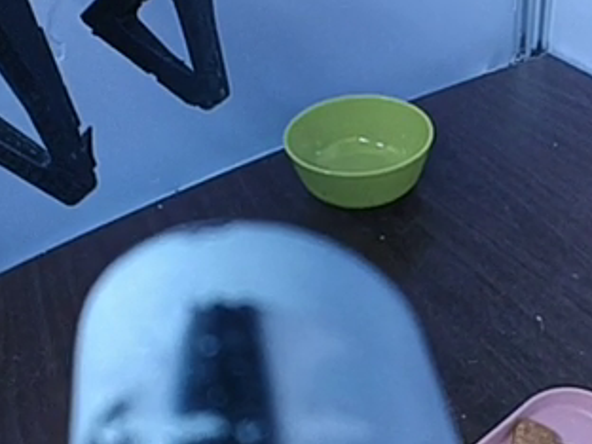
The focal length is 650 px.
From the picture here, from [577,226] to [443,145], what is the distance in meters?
0.147

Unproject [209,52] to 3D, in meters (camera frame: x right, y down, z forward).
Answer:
(-0.036, -0.070, 0.258)

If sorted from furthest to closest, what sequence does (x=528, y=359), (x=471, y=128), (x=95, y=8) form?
1. (x=471, y=128)
2. (x=528, y=359)
3. (x=95, y=8)

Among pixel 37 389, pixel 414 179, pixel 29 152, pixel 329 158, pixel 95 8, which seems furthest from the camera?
pixel 329 158

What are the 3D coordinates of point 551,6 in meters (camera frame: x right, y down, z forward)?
(0.287, -0.253, 0.673)

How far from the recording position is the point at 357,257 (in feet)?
1.496

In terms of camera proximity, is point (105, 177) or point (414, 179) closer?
point (414, 179)

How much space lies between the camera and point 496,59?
716mm

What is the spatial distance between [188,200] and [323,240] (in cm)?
12.8

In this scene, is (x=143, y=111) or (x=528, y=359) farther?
(x=143, y=111)

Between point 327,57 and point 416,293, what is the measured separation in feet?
0.949

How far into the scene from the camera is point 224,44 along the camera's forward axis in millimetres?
561

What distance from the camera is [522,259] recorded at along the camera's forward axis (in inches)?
16.98

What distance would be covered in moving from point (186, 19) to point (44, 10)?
0.924ft

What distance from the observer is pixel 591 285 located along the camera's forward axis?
0.403m

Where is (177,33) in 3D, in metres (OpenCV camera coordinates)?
(-0.102, -0.159, 0.526)

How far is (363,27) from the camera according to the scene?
0.613 metres

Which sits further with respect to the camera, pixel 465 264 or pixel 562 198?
pixel 562 198

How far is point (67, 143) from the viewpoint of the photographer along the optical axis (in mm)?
178

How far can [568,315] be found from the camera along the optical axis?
15.23 inches

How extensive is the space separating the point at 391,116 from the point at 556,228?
0.161 m

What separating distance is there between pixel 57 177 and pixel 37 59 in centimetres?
3.6

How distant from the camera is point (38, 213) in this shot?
55.7cm
